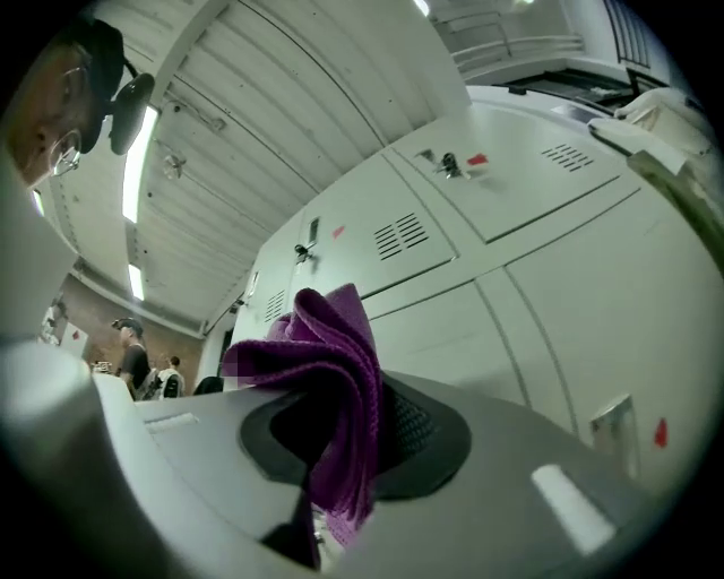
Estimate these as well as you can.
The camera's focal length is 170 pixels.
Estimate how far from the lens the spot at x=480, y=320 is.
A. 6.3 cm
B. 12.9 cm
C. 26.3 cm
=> B. 12.9 cm
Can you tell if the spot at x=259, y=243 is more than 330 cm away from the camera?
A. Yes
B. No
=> B. No
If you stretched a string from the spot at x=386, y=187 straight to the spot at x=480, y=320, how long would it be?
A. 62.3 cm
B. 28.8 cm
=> B. 28.8 cm
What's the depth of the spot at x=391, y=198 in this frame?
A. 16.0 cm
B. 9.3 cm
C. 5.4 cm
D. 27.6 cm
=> D. 27.6 cm
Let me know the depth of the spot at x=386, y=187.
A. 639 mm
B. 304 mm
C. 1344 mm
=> B. 304 mm
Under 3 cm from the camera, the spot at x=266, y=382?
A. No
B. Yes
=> A. No
